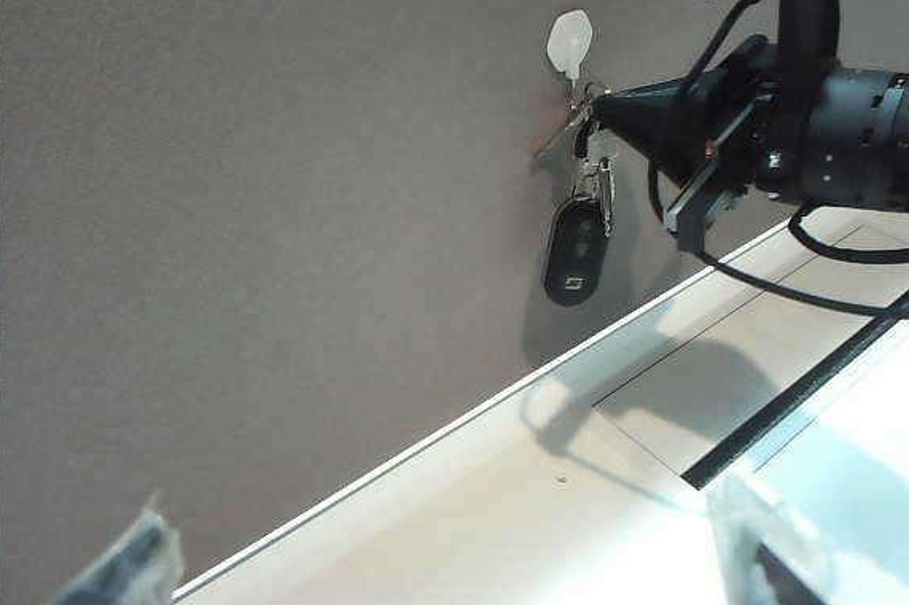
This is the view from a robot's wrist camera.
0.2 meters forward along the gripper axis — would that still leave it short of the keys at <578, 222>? yes
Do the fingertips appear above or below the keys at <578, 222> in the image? below
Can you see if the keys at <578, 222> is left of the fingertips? no
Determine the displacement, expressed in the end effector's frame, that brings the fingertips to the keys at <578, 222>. right: 0.044 meters, down: 0.109 meters and forward: 0.329 meters
